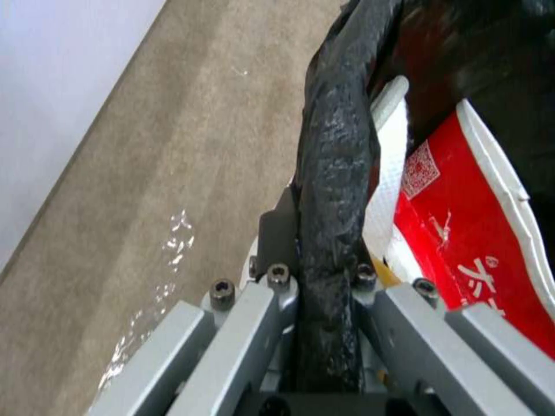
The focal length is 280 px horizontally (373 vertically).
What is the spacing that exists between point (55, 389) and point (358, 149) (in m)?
0.491

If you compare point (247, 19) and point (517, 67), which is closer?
point (517, 67)

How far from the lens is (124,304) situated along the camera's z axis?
0.446 m

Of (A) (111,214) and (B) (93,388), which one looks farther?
(A) (111,214)

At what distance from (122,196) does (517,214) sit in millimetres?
544

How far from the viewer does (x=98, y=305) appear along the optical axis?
0.437 meters

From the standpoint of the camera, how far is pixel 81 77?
478mm

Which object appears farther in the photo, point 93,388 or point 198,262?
point 198,262

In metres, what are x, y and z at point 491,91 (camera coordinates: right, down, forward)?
(0.131, -0.054, 0.170)

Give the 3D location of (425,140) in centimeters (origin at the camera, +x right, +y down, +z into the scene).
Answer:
(11.0, -3.8, 20.7)

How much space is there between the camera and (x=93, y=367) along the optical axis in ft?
1.337

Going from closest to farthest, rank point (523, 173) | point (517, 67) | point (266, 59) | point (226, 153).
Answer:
1. point (517, 67)
2. point (523, 173)
3. point (226, 153)
4. point (266, 59)

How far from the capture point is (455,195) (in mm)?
193

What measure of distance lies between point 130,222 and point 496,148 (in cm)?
51.0

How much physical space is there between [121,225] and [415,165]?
47.0cm

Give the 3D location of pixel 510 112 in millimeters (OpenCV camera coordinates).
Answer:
(143, -44, 170)

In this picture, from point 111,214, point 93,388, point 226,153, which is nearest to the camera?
point 93,388

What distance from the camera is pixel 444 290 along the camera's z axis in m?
0.205

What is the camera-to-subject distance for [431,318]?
7.3cm

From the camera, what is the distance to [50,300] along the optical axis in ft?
1.397

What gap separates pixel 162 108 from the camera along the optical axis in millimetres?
596

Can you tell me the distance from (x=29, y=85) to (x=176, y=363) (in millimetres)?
473

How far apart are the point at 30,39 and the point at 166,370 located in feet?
1.539
